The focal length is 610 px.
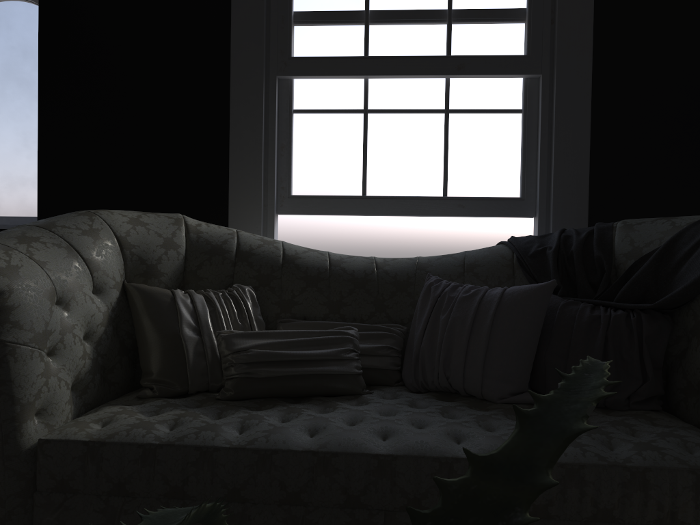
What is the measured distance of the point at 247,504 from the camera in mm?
1673

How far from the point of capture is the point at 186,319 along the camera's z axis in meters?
2.23

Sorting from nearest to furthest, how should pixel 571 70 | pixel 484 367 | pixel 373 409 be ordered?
pixel 373 409
pixel 484 367
pixel 571 70

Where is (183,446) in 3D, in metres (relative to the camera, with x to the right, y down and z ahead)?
(-0.46, 0.48, 1.69)

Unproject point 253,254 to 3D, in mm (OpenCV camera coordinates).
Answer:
(-418, -87, 2640)

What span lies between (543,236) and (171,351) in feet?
5.28

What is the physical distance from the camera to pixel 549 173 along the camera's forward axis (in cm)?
310

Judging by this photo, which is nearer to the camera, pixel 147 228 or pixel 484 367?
pixel 484 367

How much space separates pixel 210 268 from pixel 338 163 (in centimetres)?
103

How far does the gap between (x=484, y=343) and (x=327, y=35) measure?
1.92 meters

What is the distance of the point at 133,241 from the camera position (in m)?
2.39

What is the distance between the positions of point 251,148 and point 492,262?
55.1 inches

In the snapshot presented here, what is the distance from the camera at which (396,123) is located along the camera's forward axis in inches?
127

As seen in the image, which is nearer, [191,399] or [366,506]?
[366,506]

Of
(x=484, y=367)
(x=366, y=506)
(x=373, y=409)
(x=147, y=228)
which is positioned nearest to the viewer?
(x=366, y=506)

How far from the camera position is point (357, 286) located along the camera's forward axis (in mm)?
2603

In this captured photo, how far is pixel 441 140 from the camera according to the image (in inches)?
126

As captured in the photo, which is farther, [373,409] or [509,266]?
[509,266]

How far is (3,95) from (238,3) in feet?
5.63

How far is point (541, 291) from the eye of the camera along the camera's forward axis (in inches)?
86.4

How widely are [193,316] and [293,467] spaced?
841 mm

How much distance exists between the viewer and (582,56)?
9.94 ft

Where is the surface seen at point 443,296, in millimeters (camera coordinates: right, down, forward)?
(362, 84, 2350)
